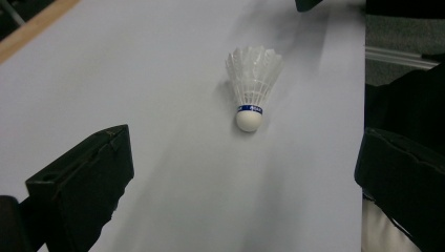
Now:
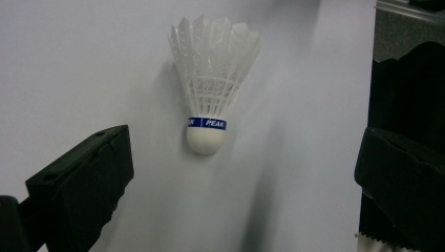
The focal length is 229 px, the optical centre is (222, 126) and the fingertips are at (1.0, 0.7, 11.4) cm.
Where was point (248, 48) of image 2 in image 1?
[275, 64]
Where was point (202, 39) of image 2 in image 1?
[247, 58]
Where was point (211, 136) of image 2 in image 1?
[252, 118]
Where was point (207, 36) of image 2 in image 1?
[250, 56]
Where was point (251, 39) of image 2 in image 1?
[277, 58]
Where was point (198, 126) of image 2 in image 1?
[245, 110]
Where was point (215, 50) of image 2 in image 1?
[256, 64]
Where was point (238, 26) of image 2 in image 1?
[269, 51]
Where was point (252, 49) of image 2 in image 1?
[278, 65]
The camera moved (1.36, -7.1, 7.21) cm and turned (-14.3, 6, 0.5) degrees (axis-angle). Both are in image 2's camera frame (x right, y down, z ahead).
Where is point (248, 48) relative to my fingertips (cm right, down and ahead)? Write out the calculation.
In image 1: (275, 64)
Lens distortion: small
Without the rotation = (275, 64) rotated by (14.3, -6, -0.5) degrees = (254, -2)
Disparity in y = -2 - 48 = -50 px
Pixels from centre = -2 - 126 = -128 px
Depth = (focal length × move down - pixels from centre × move ahead) / disparity = (229 × (-7.1) - (-128) × 7.21) / (-50) = (-1625.9 - (-922.88)) / (-50) = -703.02 / (-50) = 14.1 cm
Right of the camera = (x - centre x) × depth / focal length = (248 - 222) × 14.1 / 229 = 1.6 cm
Down from the camera = (y - centre y) × depth / focal length = (48 - 126) × 14.1 / 229 = -4.8 cm
Offset = (right, down, depth) - fingertips = (1.6, -4.8, 14.1) - (1.0, 0.7, 11.4) = (0.6, -5.5, 2.7) cm
Between the fingers? no
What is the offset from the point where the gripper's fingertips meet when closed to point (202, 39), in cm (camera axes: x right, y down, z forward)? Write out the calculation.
In image 1: (247, 58)
Lens distortion: small
Without the rotation = (247, 58) rotated by (14.3, -6, -0.5) degrees = (223, -10)
Disparity in y = -10 - 39 = -49 px
Pixels from centre = -10 - 126 = -136 px
Depth = (focal length × move down - pixels from centre × move ahead) / disparity = (229 × (-7.1) - (-136) × 7.21) / (-49) = (-1625.9 - (-980.56)) / (-49) = -645.34 / (-49) = 13.2 cm
Right of the camera = (x - centre x) × depth / focal length = (202 - 222) × 13.2 / 229 = -1.2 cm
Down from the camera = (y - centre y) × depth / focal length = (39 - 126) × 13.2 / 229 = -5.0 cm
Offset = (right, down, depth) - fingertips = (-1.2, -5.0, 13.2) - (1.0, 0.7, 11.4) = (-2.2, -5.7, 1.8) cm
Between the fingers? no
